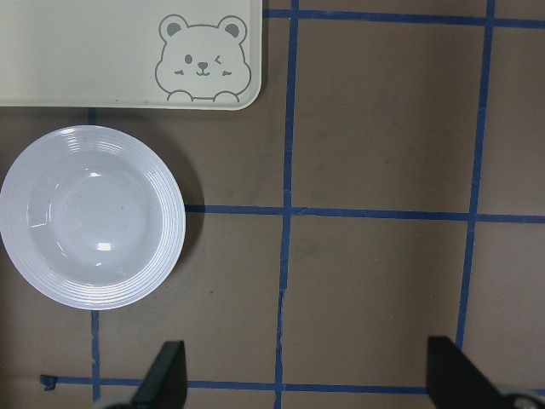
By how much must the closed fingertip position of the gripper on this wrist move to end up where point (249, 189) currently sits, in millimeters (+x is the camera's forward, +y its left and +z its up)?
(339, 43, 78)

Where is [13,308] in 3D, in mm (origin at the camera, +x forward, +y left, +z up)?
(512, 339, -134)

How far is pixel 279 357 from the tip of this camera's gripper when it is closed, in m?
0.393

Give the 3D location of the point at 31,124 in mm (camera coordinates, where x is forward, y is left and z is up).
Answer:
(486, 298, 100)

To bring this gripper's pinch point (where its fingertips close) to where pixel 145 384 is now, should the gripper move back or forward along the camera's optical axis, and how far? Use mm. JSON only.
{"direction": "back", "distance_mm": 44}

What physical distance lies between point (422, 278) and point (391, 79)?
0.841 ft

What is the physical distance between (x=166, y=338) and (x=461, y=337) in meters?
0.393

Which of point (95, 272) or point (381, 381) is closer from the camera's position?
point (95, 272)

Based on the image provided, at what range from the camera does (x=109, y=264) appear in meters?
0.499

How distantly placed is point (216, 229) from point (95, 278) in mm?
162

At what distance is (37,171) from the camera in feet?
1.527

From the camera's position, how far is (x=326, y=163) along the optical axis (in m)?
0.497

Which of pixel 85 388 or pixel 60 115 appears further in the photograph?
pixel 85 388

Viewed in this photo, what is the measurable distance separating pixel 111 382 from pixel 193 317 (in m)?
0.143

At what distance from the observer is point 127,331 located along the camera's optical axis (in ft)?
1.701

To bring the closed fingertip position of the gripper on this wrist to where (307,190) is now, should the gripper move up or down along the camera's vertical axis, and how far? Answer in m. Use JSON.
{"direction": "up", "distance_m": 0.077}

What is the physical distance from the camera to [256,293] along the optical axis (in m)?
0.515

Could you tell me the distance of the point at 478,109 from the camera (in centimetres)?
49.1

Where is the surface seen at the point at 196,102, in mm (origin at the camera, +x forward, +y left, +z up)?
(484, 95, 126)

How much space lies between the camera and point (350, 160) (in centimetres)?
49.7

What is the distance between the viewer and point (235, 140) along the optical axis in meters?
0.491

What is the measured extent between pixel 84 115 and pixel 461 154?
472mm

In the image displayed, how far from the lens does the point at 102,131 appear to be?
45.5cm

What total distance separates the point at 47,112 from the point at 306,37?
0.329 metres
